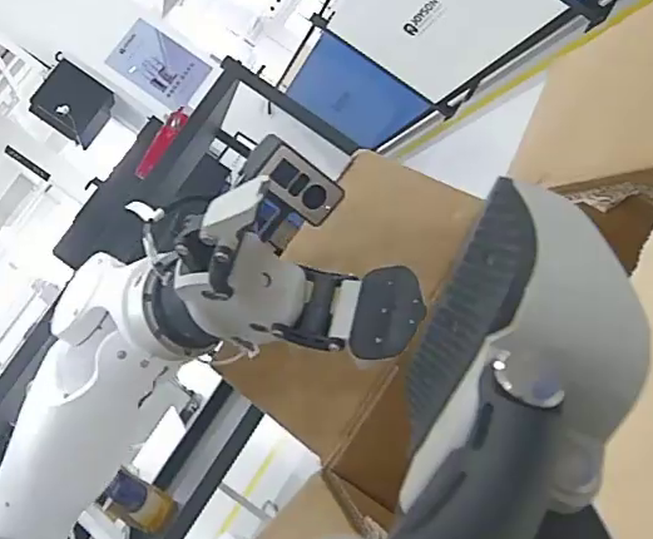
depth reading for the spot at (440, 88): 4062 mm
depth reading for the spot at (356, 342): 359 mm
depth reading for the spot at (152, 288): 397 mm
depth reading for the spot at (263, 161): 419 mm
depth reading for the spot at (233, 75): 987 mm
